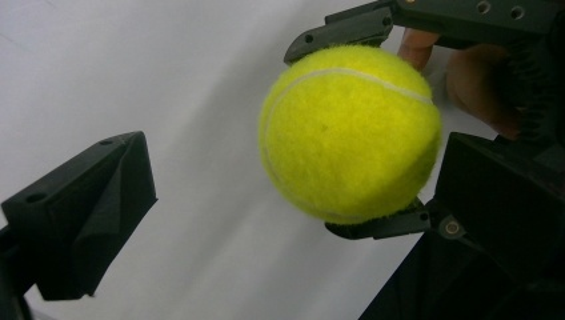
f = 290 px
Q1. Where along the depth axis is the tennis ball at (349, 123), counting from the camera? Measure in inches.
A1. It's about 3.5 inches away.

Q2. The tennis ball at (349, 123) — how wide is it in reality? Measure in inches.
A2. 2.4 inches

